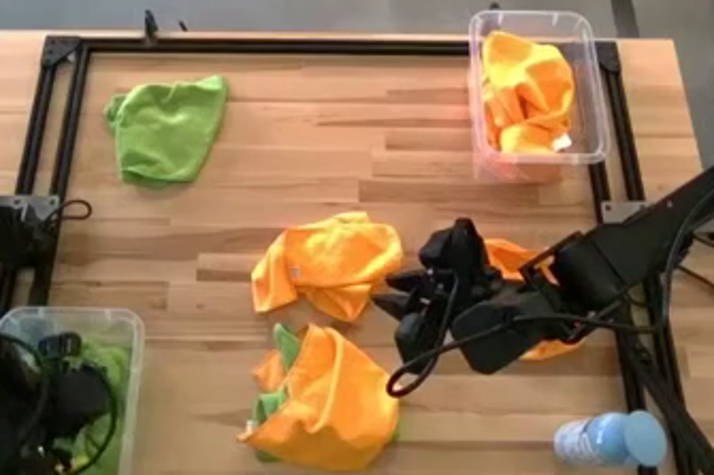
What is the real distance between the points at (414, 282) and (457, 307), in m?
0.09
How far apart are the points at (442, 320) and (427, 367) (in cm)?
5.6
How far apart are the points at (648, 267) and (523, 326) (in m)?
0.14
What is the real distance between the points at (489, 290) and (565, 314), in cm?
8.5
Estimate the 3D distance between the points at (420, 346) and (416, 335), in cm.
1.1
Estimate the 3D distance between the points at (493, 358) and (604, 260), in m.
0.14
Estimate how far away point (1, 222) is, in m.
0.89
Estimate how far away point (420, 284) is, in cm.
76.7
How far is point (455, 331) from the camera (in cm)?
71.2
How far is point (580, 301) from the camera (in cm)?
61.7
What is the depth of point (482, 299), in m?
0.67
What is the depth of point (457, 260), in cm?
67.8
